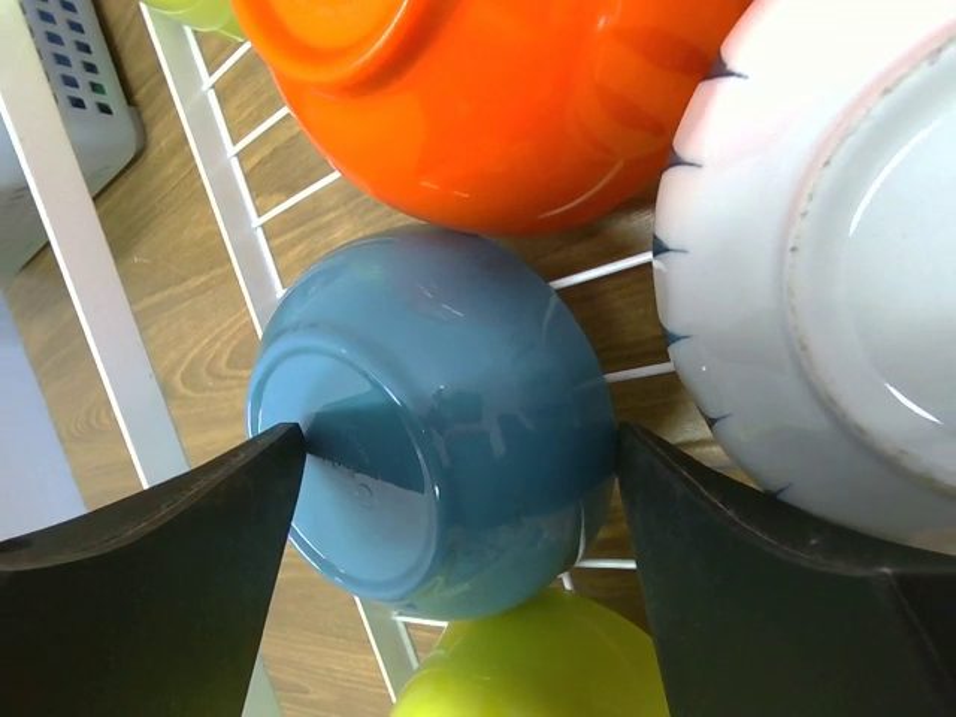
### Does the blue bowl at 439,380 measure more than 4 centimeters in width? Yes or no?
Yes

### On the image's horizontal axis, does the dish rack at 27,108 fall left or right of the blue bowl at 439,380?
left

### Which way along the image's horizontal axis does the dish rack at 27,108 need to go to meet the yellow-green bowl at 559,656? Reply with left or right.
right

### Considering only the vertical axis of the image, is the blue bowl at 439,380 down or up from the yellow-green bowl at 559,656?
up

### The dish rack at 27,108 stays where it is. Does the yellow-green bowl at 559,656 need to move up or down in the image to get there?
up

